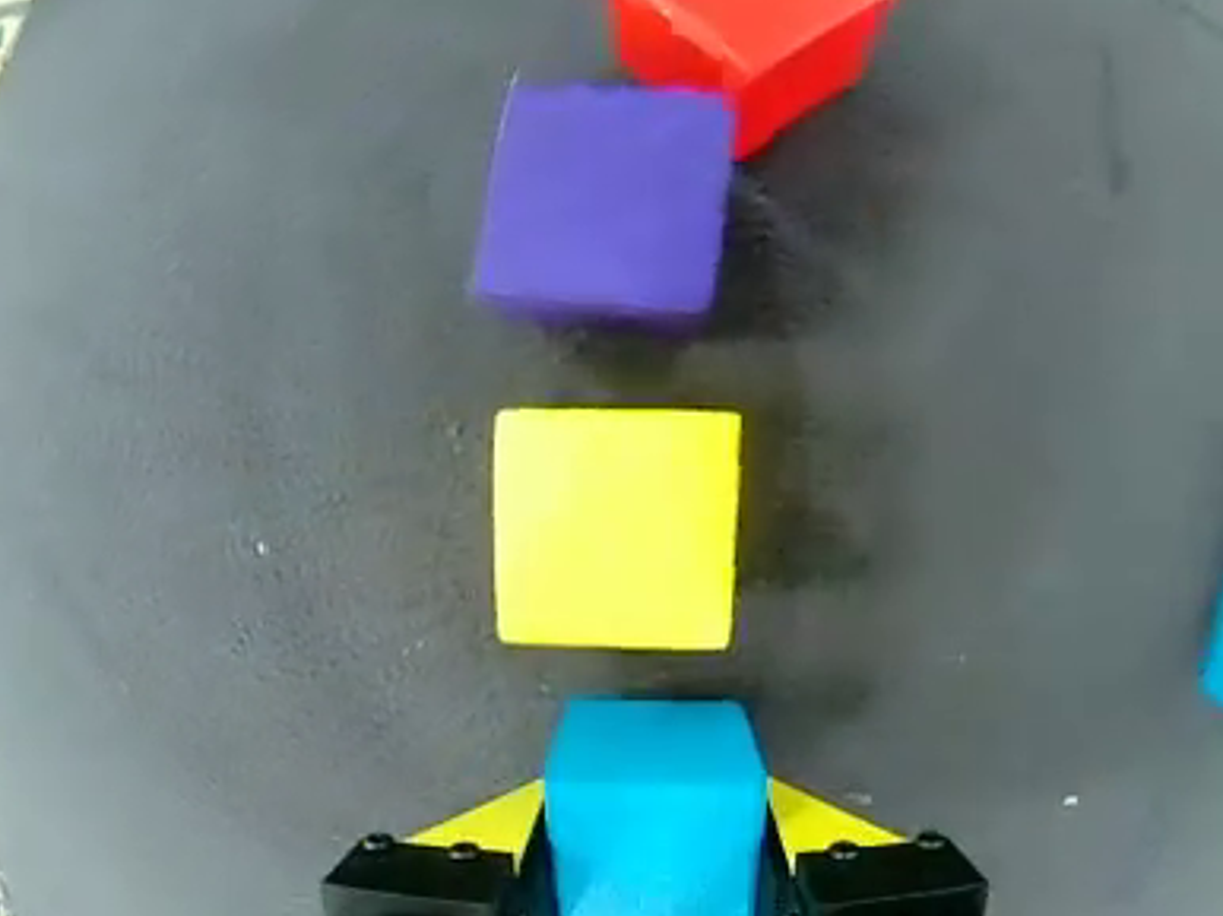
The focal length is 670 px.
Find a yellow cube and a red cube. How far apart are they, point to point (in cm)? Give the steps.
Yellow cube: pixel (616, 530), depth ≈ 8.0 cm
Red cube: pixel (749, 1), depth ≈ 6.7 cm
Offset in the image plane ≈ 7.3 cm
Depth offset = 8.0 − 6.7 = 1.3 cm
Total distance = √(offset in the image plane² + depth offset²) = √(7.3² + 1.3²) = 7.4 cm
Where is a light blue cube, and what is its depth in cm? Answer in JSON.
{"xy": [657, 828], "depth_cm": 8.5}
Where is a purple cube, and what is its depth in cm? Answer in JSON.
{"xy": [603, 201], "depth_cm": 7.3}
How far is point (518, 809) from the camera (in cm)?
8.9
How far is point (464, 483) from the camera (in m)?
0.110
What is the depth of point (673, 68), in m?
0.082
